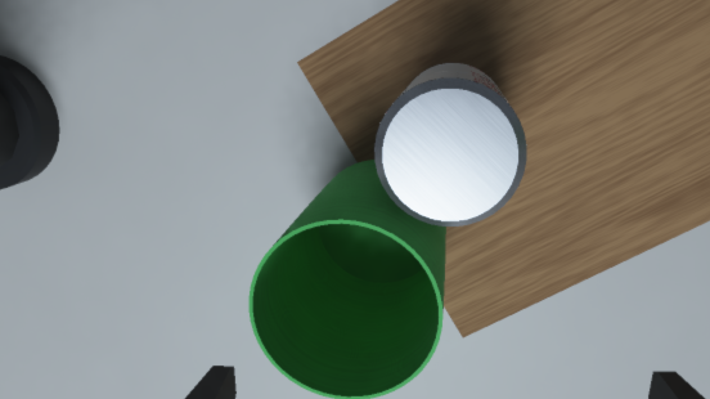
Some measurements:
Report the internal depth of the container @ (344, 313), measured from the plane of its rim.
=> 12.3 cm
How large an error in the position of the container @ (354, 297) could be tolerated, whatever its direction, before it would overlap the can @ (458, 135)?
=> 0.9 cm
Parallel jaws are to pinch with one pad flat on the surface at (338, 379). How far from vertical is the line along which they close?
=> 90 degrees
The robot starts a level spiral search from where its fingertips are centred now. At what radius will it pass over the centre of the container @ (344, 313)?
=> 7.7 cm
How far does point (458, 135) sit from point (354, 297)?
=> 16.6 cm
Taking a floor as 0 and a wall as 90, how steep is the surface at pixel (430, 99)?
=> 1 degree
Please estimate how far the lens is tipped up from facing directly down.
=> 20 degrees
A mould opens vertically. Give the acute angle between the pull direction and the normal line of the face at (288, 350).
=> 90 degrees
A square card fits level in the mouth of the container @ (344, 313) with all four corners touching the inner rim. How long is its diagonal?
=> 8.6 cm
